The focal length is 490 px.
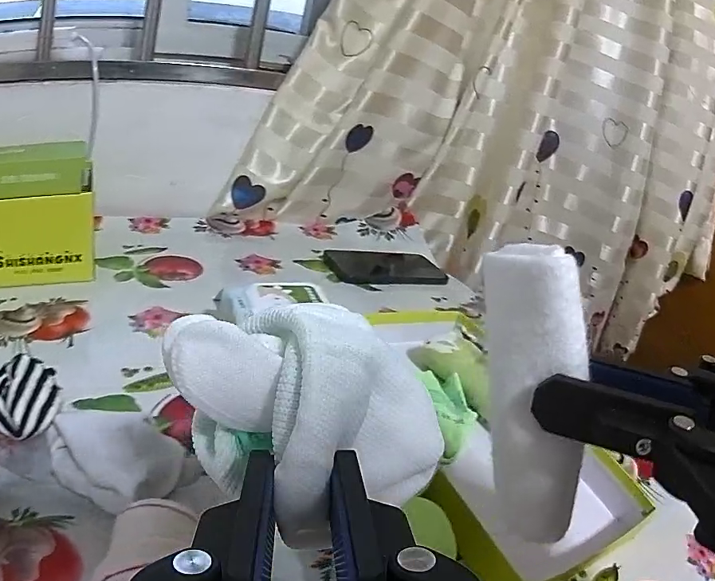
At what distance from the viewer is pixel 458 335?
421 mm

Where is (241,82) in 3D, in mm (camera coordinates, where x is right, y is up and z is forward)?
(-137, 264, 568)

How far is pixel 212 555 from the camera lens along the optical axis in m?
0.071

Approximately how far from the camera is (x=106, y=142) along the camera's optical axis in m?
0.531

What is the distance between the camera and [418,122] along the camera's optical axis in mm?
622

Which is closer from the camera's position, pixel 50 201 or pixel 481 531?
pixel 481 531

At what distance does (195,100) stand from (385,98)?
0.763 feet

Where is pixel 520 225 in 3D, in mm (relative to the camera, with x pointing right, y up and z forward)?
(272, 111, 788)

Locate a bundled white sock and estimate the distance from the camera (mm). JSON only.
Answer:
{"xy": [340, 389], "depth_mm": 120}

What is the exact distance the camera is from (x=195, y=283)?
47.0cm

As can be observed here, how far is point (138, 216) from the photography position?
590 mm

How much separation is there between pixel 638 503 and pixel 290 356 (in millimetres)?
303

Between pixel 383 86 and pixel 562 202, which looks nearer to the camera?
pixel 383 86

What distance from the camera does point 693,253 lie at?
0.851 m

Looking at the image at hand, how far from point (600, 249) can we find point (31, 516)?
0.915 meters

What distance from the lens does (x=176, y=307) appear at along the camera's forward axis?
42.1 centimetres

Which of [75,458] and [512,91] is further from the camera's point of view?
[512,91]

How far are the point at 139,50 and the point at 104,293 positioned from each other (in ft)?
1.040
